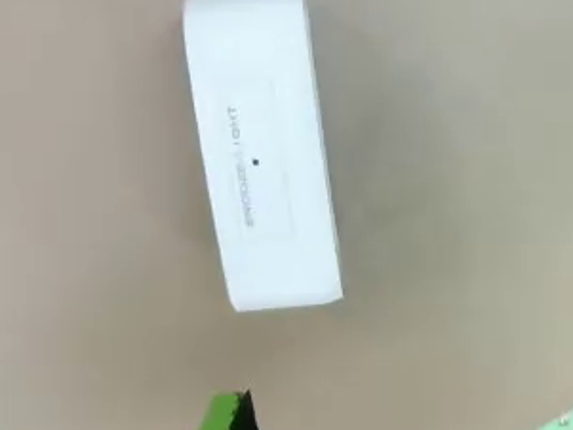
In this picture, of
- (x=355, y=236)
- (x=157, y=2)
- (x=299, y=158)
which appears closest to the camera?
(x=299, y=158)

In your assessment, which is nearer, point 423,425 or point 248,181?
point 248,181

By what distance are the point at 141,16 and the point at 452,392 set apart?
0.872 feet

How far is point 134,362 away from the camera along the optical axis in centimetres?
37.6

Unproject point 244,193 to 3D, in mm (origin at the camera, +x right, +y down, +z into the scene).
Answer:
(-17, -9, 276)

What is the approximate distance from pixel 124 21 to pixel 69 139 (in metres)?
0.066

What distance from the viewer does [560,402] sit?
1.256 ft

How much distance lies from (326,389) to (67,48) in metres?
0.229

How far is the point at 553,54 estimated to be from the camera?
0.329m

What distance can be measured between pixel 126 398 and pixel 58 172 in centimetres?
13.3

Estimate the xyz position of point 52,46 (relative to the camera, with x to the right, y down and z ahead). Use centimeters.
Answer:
(-12.1, -8.3, 33.1)

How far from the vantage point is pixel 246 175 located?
0.275m

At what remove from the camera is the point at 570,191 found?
34.8cm

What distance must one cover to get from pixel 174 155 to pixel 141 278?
0.069 metres

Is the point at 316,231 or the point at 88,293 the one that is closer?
the point at 316,231

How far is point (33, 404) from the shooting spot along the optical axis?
38.5 centimetres

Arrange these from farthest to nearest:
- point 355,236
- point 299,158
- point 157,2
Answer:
point 355,236
point 157,2
point 299,158

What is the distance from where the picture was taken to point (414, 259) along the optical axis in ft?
1.179

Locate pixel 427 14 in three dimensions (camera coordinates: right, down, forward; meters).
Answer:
(0.068, -0.099, 0.326)

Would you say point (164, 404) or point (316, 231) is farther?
point (164, 404)

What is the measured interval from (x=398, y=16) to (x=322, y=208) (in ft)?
0.373

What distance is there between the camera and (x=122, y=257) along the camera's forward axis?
0.361 m

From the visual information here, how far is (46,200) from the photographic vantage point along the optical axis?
1.157 ft
